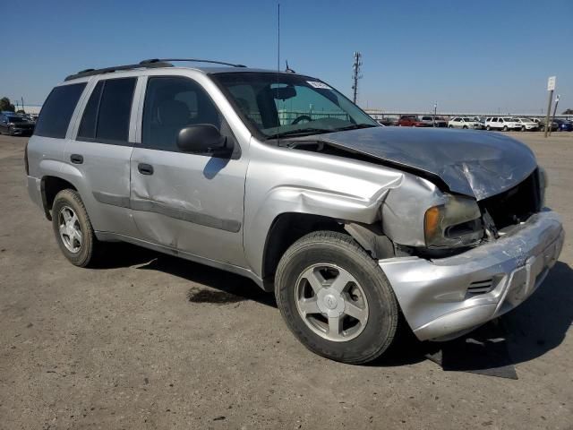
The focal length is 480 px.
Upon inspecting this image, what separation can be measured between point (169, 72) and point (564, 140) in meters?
32.3

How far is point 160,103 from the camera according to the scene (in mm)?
3811

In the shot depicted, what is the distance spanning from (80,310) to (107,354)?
862 millimetres

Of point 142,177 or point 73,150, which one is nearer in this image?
point 142,177

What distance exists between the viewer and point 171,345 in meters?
3.20

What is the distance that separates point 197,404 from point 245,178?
4.58 ft

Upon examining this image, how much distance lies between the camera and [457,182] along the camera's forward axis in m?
2.59

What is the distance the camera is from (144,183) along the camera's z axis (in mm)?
3746

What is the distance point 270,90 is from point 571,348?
2.79m

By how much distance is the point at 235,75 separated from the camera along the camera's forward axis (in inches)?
145

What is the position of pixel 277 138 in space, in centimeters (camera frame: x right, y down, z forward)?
(-6, -52, 322)

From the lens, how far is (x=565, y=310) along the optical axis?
3.63 meters

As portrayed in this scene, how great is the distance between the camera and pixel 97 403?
8.45 ft

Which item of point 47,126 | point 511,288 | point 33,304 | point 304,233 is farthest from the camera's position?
point 47,126

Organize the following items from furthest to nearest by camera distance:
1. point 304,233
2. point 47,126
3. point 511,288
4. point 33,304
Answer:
point 47,126, point 33,304, point 304,233, point 511,288

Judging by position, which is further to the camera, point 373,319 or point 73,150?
point 73,150

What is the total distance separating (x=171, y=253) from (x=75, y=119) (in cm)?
177

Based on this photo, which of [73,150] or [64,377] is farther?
[73,150]

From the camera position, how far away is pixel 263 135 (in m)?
3.22

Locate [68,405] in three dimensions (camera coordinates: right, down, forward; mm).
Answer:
(-1171, 1022, 2561)

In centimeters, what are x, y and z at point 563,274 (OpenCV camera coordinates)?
(254, 54, 436)

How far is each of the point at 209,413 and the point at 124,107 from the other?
8.73 feet

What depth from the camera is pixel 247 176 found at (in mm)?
3125
